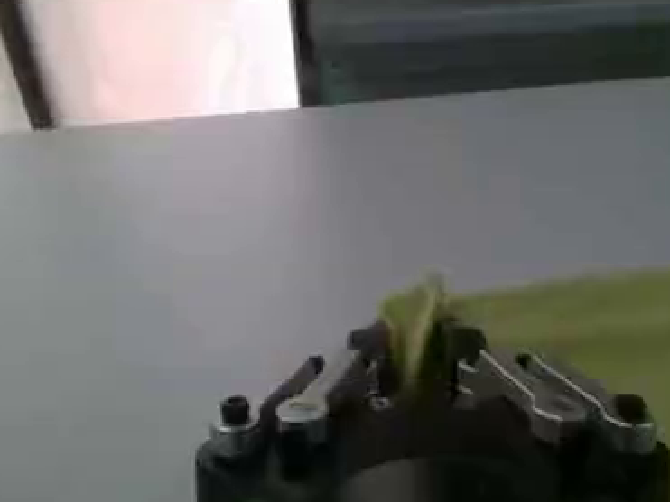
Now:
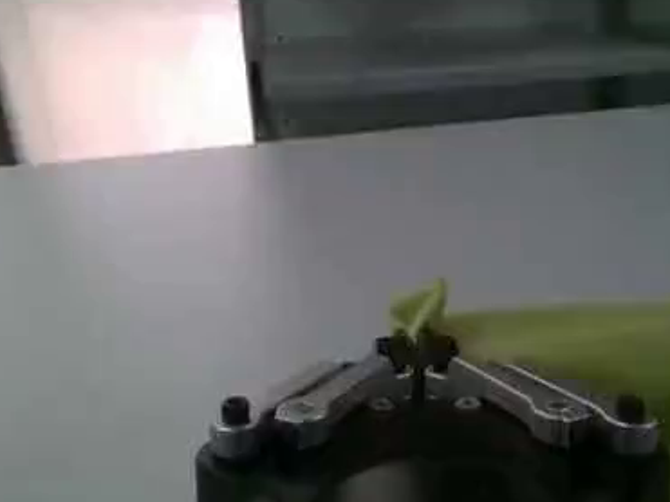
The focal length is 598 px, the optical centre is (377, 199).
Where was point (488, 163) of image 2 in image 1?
[623, 144]
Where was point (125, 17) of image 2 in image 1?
out of view
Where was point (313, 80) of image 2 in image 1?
[366, 20]
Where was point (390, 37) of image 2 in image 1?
out of view
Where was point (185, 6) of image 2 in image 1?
out of view
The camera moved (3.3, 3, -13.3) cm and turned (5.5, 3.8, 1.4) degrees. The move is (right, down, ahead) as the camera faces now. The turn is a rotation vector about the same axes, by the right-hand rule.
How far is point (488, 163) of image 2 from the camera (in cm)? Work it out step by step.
Same point in image 1: (623, 144)
Lens distortion: small
Without the rotation = (623, 144) rotated by (-5.5, -3.8, -1.4) degrees = (576, 197)
Parallax in x = 576 - 488 = 88 px
Pixels from centre = 576 - 377 = 199 px
Depth = (focal length * move right - pixels from centre * move ahead) / parallax = (598 * 3.3 - 199 * (-13.3)) / 88 = (1973.4 - (-2646.7)) / 88 = 4620.1 / 88 = 52.5 cm
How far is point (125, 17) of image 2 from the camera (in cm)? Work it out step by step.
Same point in image 1: out of view, so can't triangulate
Depth by eye: about 153.8 cm
